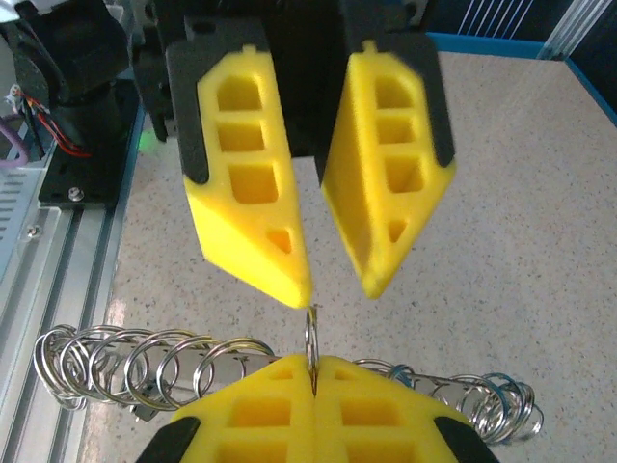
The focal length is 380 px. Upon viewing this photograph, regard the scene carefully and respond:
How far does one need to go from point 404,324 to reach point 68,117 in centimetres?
37.2

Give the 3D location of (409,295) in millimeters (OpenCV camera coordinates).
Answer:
(98, 60, 373)

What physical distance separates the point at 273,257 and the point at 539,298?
40.0 centimetres

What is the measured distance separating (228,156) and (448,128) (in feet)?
0.196

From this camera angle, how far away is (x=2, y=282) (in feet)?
1.057

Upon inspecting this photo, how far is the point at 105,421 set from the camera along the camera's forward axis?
27.8 centimetres

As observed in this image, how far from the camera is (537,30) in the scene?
0.721 metres

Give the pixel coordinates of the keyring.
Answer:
(309,337)

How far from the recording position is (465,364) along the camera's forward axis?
1.122 feet

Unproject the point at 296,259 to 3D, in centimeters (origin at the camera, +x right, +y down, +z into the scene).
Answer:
(-0.3, 0.6, 8.7)

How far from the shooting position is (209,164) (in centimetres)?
8.8

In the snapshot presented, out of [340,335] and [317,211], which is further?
[317,211]

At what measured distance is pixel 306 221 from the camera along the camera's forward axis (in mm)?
404

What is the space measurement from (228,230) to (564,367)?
39.3 cm

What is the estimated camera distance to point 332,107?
0.124m

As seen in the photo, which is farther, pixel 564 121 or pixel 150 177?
pixel 564 121

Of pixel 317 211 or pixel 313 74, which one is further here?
pixel 317 211

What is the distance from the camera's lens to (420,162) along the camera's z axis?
0.100 meters
